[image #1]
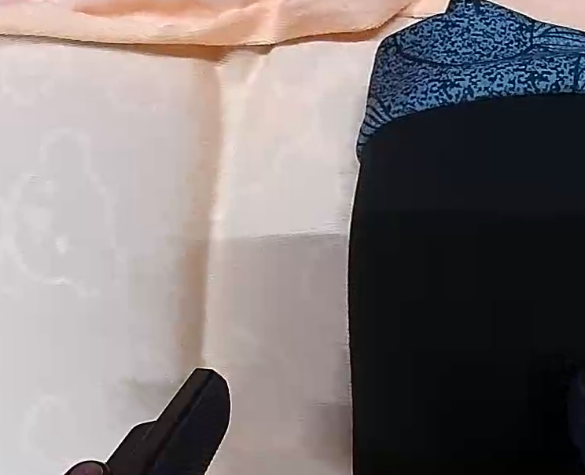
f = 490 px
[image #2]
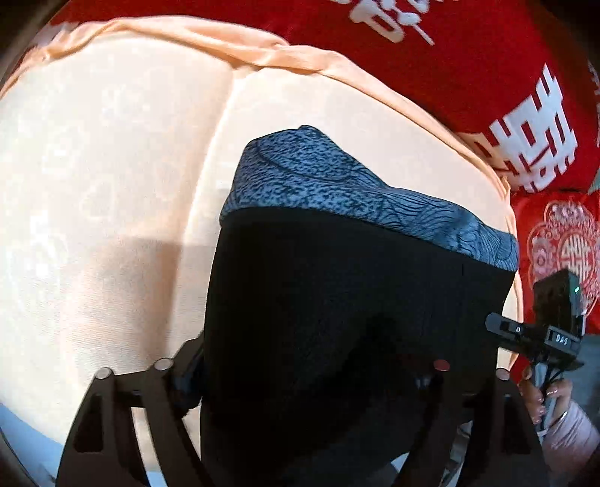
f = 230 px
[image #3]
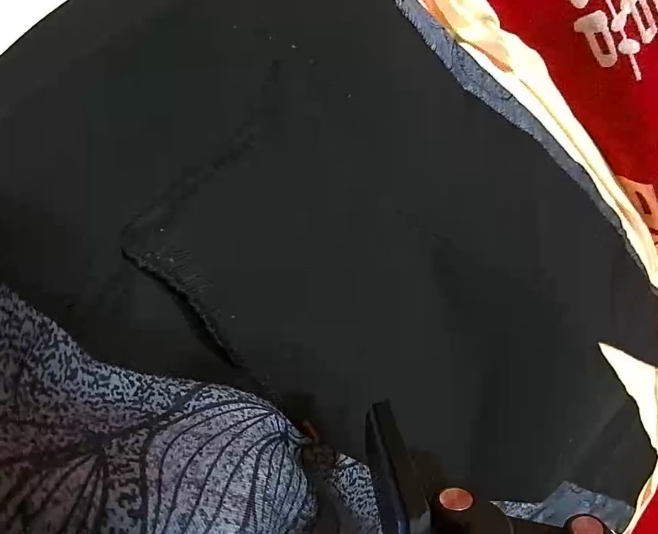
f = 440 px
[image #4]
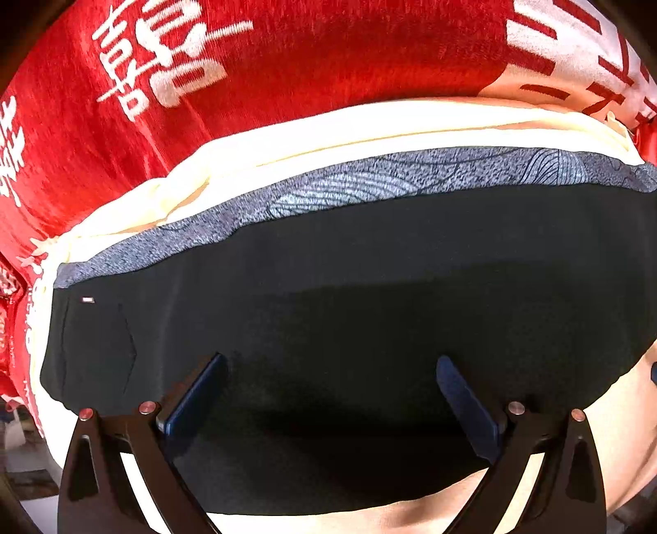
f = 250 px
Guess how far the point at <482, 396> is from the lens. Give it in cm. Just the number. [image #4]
7.5
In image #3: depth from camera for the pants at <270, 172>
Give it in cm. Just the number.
17.8
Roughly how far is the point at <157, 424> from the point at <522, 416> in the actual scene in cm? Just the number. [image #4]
12.8
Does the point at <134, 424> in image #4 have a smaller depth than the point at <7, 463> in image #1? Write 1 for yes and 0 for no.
1
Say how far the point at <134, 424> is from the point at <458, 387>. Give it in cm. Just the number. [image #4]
12.4
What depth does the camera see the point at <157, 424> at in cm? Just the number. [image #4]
6.2
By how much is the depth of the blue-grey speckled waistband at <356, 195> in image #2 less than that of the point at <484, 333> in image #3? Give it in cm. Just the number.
16.1
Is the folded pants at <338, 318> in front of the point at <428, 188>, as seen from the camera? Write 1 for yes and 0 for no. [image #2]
1
